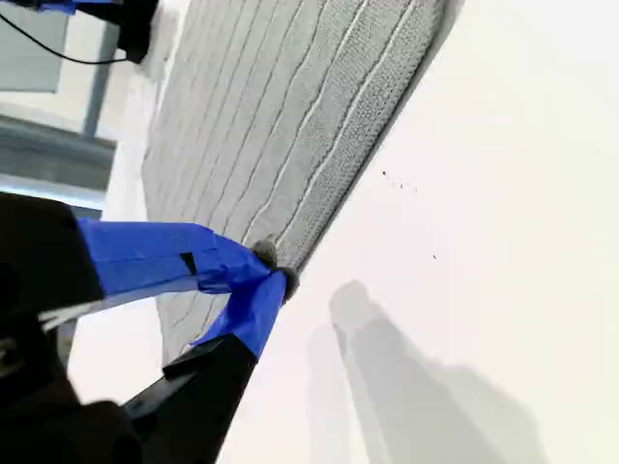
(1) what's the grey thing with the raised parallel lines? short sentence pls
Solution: It's a grey cloth that looks like a folded towel.
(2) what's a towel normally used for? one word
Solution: Drying
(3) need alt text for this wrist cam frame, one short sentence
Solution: A gripper with blue-wrapped fingers holds the edge of a grey ribbed cloth on a white surface.
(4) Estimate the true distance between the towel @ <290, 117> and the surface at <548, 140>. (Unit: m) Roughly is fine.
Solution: 0.12
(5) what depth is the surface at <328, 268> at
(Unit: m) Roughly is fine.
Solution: 0.16
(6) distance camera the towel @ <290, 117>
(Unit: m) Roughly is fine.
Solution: 0.19
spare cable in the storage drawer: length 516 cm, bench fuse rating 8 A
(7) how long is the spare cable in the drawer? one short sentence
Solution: The spare cable is 516 cm long.
